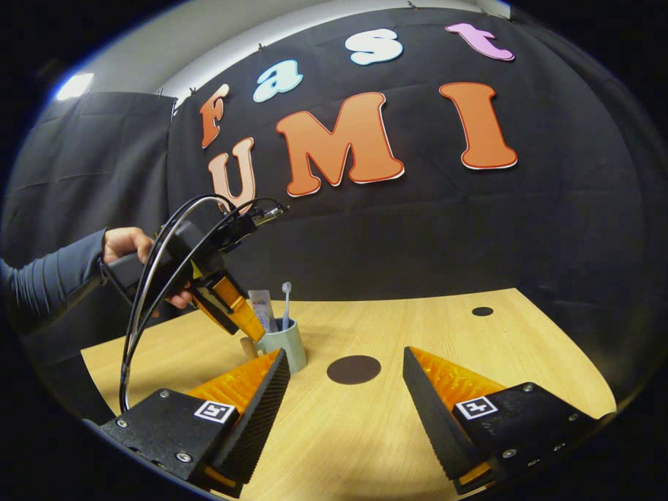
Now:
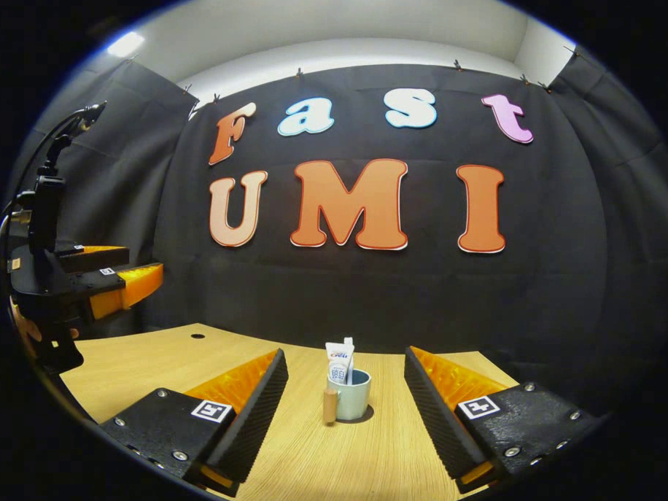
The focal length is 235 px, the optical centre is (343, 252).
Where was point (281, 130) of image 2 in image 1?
[256, 98]
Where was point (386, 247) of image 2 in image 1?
[383, 177]
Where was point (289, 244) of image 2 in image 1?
[288, 197]
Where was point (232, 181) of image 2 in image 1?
[225, 155]
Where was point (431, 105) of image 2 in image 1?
[394, 40]
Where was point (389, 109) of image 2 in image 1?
[353, 52]
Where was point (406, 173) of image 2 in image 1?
[385, 102]
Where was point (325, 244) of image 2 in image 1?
[321, 188]
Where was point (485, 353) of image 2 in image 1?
[524, 291]
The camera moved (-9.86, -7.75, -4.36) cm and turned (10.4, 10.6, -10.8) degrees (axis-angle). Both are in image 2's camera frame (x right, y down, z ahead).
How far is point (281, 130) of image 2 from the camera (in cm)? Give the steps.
Match in image 1: (256, 98)
Lens distortion: too large to triangulate
Depth by eye ≈ 74.3 cm
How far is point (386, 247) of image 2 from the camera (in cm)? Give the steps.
Match in image 1: (383, 177)
Lens distortion: too large to triangulate
Depth by eye ≈ 66.5 cm
